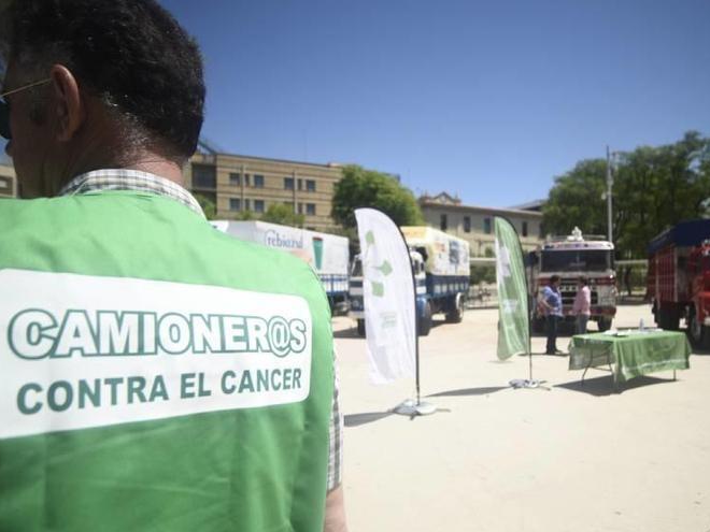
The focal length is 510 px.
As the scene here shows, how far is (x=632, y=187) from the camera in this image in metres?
36.4

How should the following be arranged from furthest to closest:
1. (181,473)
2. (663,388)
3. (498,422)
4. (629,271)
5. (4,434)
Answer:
(629,271) → (663,388) → (498,422) → (181,473) → (4,434)

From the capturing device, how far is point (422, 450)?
5461 mm

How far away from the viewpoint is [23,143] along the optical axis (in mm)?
1154

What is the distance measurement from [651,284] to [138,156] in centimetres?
2070

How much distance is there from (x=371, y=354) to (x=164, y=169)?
18.9ft

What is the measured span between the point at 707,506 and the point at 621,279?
44.6m

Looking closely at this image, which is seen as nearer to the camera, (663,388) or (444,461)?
(444,461)

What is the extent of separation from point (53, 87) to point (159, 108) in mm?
201

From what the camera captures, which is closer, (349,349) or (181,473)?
(181,473)

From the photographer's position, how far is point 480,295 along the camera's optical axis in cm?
3092

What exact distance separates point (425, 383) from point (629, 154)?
114 feet

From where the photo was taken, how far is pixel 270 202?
58.6m

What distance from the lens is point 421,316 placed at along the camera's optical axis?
16506mm

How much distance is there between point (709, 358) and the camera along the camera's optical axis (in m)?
11.2

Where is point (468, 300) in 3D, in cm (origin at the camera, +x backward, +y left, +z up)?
(-3387, -764, -231)

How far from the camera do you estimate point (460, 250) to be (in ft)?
75.1

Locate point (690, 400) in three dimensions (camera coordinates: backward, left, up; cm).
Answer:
(-732, -499, -200)

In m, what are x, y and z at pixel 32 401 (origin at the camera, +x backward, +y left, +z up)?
(-0.73, 0.44, -0.18)

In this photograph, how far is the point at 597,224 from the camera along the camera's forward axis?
3965cm

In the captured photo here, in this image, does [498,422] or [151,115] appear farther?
[498,422]

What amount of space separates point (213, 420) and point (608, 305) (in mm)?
15803

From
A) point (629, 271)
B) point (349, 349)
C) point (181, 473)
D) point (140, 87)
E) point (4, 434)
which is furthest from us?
point (629, 271)
